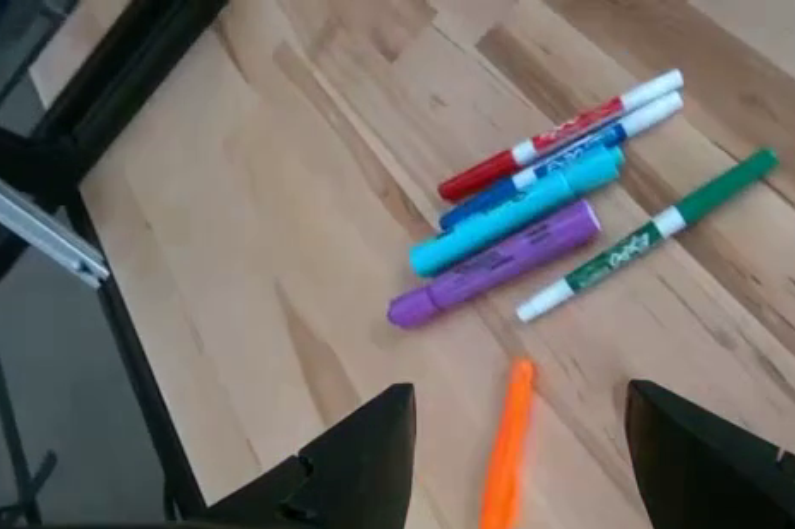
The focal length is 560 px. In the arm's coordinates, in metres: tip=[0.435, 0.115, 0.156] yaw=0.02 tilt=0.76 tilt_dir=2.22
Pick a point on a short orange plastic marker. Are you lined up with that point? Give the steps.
Short orange plastic marker: at (504, 449)
Going straight down, the gripper lands at: (674, 426)
Gap right in the image ≈ -0.078 m
Gap up in the image ≈ -0.010 m
Image right, in the arm's axes = (cos(yaw), sin(yaw)) = (cos(0.02), sin(0.02)) = (1.000, 0.020)
Image up, in the arm's axes = (-sin(yaw), cos(yaw)) = (-0.020, 1.000)
Move = gap right × image right + gap up × image up = -0.078 × (1.000, 0.020) + (-0.010) × (-0.020, 1.000) = (-0.078, -0.012) m
Goal = tip + move = (0.435, 0.115) + (-0.078, -0.012) = (0.357, 0.103) m
Distance to move = √((-0.078)² + (-0.012)²) = 0.079 m
Lined up (within 0.02 m)? 0.079 ≥ 0.02, so no
